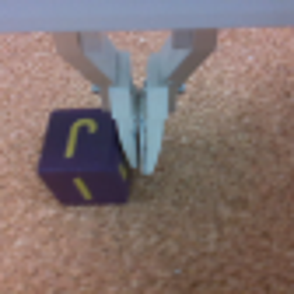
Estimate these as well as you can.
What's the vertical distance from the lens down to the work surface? The camera is at 0.166 metres.
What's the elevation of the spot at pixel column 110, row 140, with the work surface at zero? Its height is 0.042 metres.
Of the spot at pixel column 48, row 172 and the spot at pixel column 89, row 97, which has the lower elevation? It's the spot at pixel column 89, row 97.
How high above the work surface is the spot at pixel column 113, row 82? Its height is 0.027 metres.
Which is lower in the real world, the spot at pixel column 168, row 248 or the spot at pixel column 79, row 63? The spot at pixel column 168, row 248 is lower.
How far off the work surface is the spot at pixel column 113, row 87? Its height is 0.022 metres.
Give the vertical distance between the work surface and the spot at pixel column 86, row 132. Its height is 0.043 metres.
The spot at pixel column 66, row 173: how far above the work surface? Its height is 0.038 metres.
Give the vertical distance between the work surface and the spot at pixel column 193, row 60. Its height is 0.038 metres.
